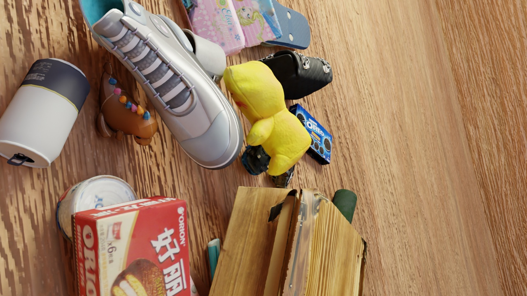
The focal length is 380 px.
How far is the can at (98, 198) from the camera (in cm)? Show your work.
Edges: (57, 227), (128, 183)
Real size: about 10.0 cm
Size in the image = sqrt((128 - 57)^2 + (227 - 183)^2) = 84 px
Depth = focal length * real size / size in the image = 380 * 10.0 / 84 = 45.2 cm
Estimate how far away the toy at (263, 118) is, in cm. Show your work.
Edges: (233, 65), (291, 168)
Real size: about 19.7 cm
Size in the image = sqrt((291 - 233)^2 + (168 - 65)^2) = 118 px
Depth = focal length * real size / size in the image = 380 * 19.7 / 118 = 63.4 cm
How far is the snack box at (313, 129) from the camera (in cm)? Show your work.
Edges: (288, 109), (331, 152)
Real size: about 14.0 cm
Size in the image = sqrt((331 - 288)^2 + (152 - 109)^2) = 61 px
Depth = focal length * real size / size in the image = 380 * 14.0 / 61 = 87.2 cm
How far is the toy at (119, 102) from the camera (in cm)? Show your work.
Edges: (100, 78), (151, 140)
Real size: about 10.2 cm
Size in the image = sqrt((151 - 100)^2 + (140 - 78)^2) = 80 px
Depth = focal length * real size / size in the image = 380 * 10.2 / 80 = 48.4 cm
